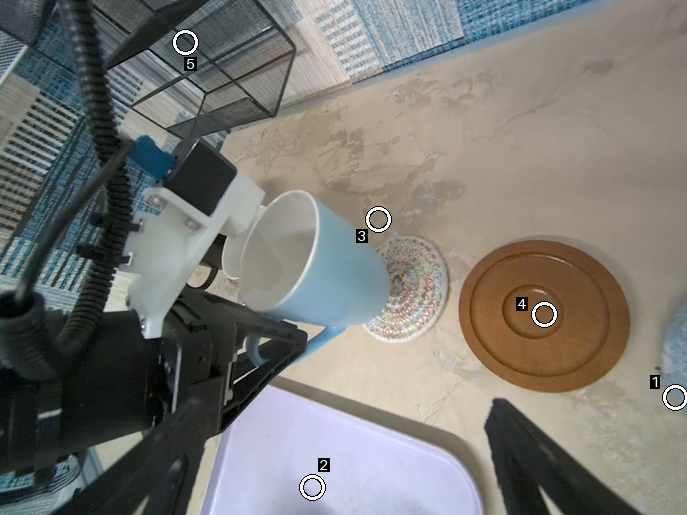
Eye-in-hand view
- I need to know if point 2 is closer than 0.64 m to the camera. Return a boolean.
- true
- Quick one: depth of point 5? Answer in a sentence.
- Judging by eye, point 5 is 0.557 m from the camera.
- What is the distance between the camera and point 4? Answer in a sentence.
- Seen from the camera, point 4 lies at a depth of 0.220 m.
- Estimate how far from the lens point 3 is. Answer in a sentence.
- The depth of point 3 is 0.355 m.
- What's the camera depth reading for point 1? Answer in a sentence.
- In this image, the depth of point 1 is roughly 0.172 m.
